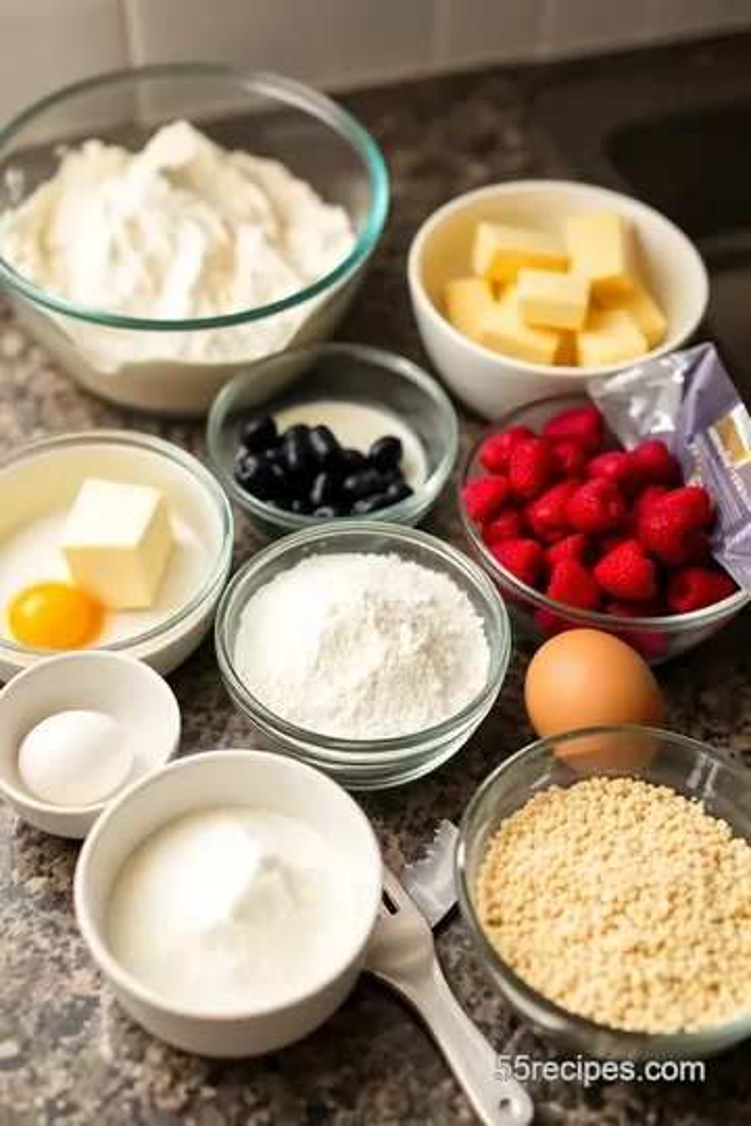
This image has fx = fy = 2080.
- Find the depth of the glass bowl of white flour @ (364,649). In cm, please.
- 75.1 centimeters
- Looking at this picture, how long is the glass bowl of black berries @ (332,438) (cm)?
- 10.2 centimeters
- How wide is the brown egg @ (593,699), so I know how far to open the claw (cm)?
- 4.5 centimeters
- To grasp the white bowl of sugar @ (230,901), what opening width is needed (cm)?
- 10.1 centimeters
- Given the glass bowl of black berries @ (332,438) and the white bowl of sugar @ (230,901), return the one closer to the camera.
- the white bowl of sugar
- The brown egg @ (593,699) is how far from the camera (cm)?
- 73.4 centimeters
